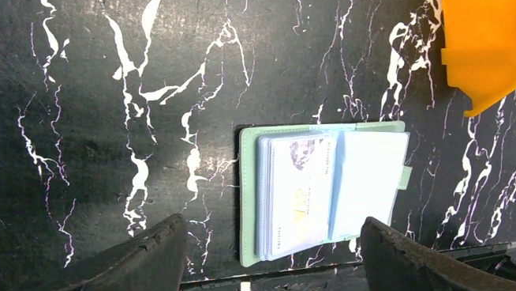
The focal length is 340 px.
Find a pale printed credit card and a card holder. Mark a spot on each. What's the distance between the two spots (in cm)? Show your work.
Pale printed credit card: pixel (304, 155), depth ≈ 24.6 cm
Card holder: pixel (359, 160), depth ≈ 27.7 cm
Difference across the image ≈ 4.7 cm
Depth difference = 27.7 − 24.6 = 3.1 cm
Distance = √(difference across the image² + depth difference²) = √(4.7² + 3.1²) = 5.6 cm
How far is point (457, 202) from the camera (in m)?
0.391
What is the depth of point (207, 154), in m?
0.227
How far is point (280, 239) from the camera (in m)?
0.256
